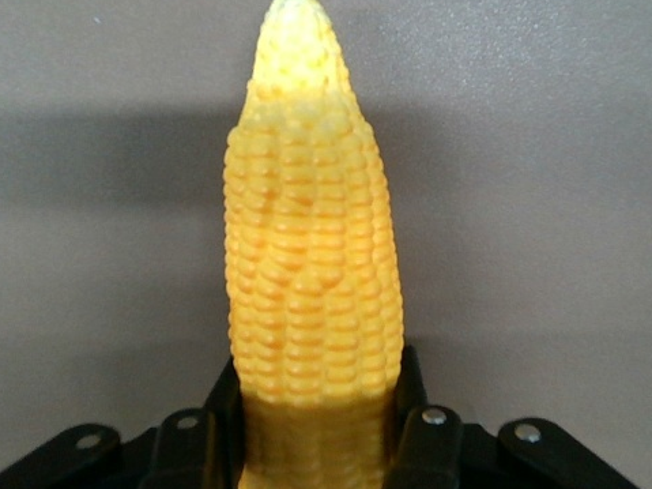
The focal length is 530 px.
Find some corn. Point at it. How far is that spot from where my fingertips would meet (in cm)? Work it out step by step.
Where the fingertips would meet: pixel (325, 372), depth ~ 16.4 cm
Corn: pixel (312, 274), depth ~ 12.2 cm
Forward = object depth - fingertip depth = 12.2 - 16.4 = -4.2 cm
Right of the fingertips ~ 0.0 cm
Down from the fingertips ~ -3.8 cm
Distance = sqrt(forward**2 + right**2 + down**2) = sqrt((-4.2)**2 + 0.0**2 + (-3.8)**2) = 5.7 cm
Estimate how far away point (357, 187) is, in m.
0.124
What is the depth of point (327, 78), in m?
0.124
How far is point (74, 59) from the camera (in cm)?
14.7
